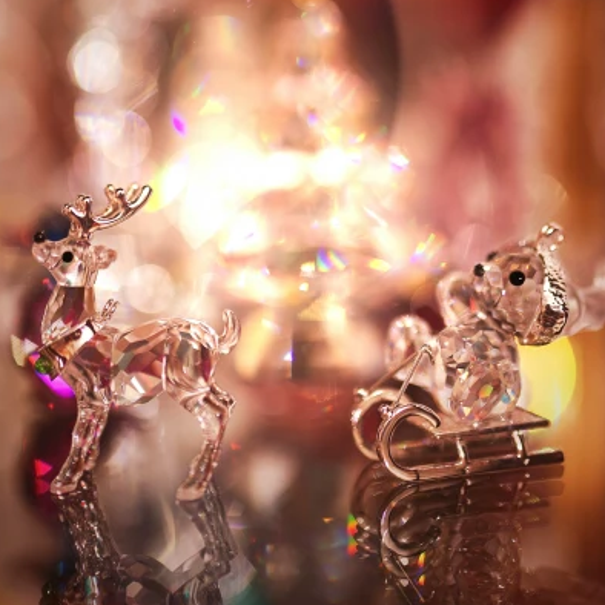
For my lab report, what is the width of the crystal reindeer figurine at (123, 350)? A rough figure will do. 31 mm
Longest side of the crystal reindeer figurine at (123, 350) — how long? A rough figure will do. 53 mm
